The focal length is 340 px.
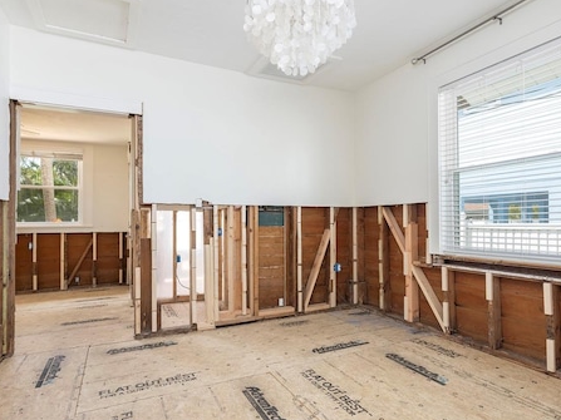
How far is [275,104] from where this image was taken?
4.50 m

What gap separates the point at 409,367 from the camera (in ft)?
8.96

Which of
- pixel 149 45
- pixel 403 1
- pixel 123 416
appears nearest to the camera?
pixel 123 416

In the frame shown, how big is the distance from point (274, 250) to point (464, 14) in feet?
10.4

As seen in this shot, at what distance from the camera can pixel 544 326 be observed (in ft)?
8.92

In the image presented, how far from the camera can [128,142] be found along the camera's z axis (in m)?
6.87

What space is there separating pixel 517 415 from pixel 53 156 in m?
8.06

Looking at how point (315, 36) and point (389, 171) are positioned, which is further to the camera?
point (389, 171)

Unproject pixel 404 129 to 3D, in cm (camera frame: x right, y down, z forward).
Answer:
(148, -95, 407)

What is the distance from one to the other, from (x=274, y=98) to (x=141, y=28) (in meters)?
1.73

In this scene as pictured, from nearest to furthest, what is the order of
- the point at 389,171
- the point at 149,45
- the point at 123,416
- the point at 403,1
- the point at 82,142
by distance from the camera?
1. the point at 123,416
2. the point at 403,1
3. the point at 149,45
4. the point at 389,171
5. the point at 82,142

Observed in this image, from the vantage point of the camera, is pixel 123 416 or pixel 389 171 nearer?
pixel 123 416

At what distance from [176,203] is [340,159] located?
7.80 ft

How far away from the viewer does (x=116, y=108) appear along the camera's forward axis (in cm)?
362

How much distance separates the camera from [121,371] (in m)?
2.72

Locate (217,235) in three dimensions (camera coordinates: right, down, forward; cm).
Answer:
(-76, 31, 415)

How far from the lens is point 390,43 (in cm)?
361

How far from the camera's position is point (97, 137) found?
6.55 metres

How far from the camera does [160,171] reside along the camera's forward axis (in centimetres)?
379

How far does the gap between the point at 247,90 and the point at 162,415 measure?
141 inches

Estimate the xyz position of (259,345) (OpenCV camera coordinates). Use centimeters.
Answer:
(-21, 134, 330)

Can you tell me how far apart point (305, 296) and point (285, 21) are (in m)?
3.32

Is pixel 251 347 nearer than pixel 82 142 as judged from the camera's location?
Yes
